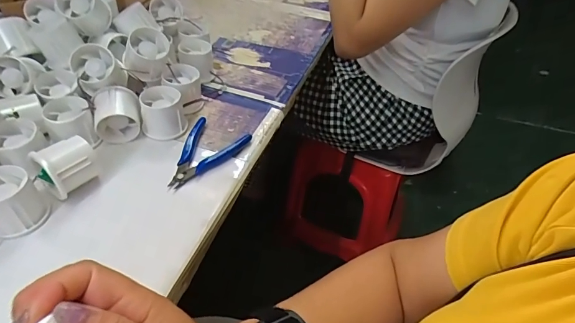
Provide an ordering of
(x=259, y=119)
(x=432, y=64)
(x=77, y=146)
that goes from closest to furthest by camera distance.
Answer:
(x=77, y=146) < (x=259, y=119) < (x=432, y=64)

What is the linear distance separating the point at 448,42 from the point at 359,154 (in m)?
0.304

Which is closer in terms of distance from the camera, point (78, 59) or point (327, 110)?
point (78, 59)

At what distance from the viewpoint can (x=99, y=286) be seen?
201 mm

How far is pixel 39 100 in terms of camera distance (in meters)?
0.449

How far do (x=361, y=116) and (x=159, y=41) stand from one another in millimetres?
452

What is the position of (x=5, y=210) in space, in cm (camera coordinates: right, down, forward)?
(-26.8, 4.7, 35.5)

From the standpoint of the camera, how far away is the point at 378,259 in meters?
0.352

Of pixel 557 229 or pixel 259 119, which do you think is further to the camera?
pixel 259 119

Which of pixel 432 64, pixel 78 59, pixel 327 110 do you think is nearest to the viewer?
pixel 78 59

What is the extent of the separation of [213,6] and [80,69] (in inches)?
17.35

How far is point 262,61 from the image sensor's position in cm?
66.3

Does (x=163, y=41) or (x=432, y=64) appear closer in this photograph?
(x=163, y=41)

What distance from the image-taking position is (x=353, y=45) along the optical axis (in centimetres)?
64.0

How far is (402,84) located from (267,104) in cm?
34.8

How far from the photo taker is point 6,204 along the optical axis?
35.2cm

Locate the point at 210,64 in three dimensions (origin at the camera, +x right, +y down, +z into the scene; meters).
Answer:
(-0.123, -0.155, 0.599)

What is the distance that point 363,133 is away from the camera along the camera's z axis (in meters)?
0.819

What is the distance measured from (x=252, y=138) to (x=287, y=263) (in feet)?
2.111

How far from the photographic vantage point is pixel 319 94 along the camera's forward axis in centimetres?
81.9

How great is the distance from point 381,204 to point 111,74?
2.500 ft

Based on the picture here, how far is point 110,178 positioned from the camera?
17.03 inches

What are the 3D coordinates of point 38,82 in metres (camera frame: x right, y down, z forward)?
(-0.322, -0.102, 0.482)
